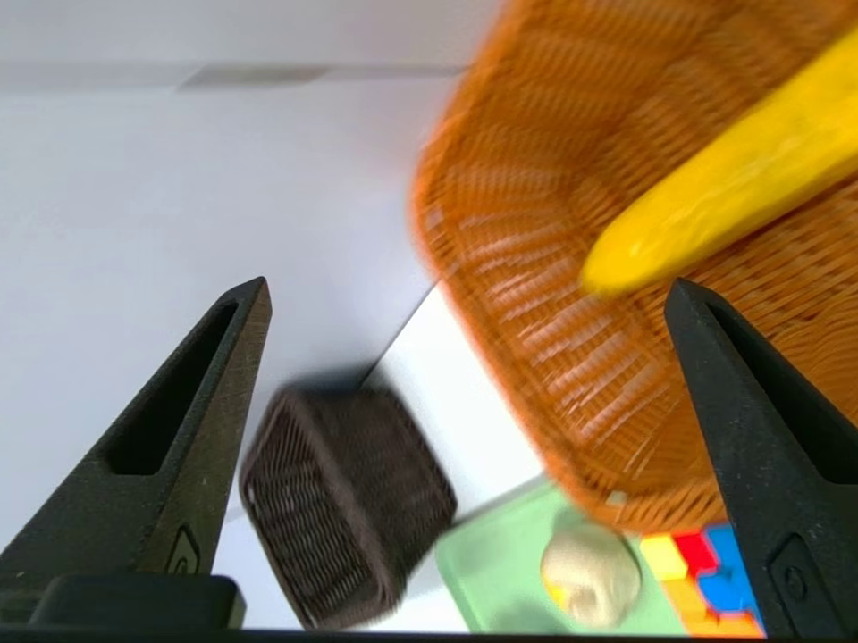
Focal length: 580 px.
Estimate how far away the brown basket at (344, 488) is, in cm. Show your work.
Real size ≈ 18.0 cm
Edges: (292, 389), (398, 601)
Size in the image = √((398 − 292)² + (601 − 389)²) = 237 px
Distance = focal length × real size ÷ size in the image = 580 × 18.0 ÷ 237 = 44.1 cm
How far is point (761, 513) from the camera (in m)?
0.082
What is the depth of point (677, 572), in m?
0.257
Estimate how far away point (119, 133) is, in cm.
21.4
